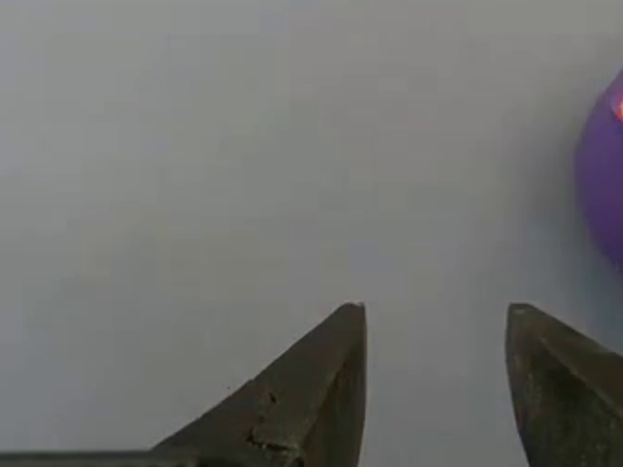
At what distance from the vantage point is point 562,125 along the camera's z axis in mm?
192

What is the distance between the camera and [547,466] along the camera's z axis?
8.3 centimetres

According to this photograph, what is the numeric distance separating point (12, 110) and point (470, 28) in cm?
15.3

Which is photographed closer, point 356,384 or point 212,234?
point 356,384

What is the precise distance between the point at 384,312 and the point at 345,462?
0.346ft

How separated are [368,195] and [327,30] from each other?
5.9cm

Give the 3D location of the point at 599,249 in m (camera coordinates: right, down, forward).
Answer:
(0.092, 0.005, 0.181)

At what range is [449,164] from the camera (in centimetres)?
19.3

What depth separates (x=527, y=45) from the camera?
0.648 feet

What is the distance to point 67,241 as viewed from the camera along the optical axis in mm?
198

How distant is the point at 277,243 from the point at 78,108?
7.9cm

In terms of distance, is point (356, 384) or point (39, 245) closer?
point (356, 384)

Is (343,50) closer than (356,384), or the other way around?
(356,384)

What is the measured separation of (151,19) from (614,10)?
0.523 ft

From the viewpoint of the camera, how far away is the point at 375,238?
191 mm

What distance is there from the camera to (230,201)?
19.6 centimetres

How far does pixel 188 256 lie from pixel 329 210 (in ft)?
0.153

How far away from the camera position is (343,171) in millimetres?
195

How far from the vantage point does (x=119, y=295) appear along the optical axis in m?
0.193

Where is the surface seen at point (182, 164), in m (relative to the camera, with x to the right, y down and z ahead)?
(-0.041, -0.022, 0.199)

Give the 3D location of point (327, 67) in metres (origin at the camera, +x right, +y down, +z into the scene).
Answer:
(0.006, -0.056, 0.201)
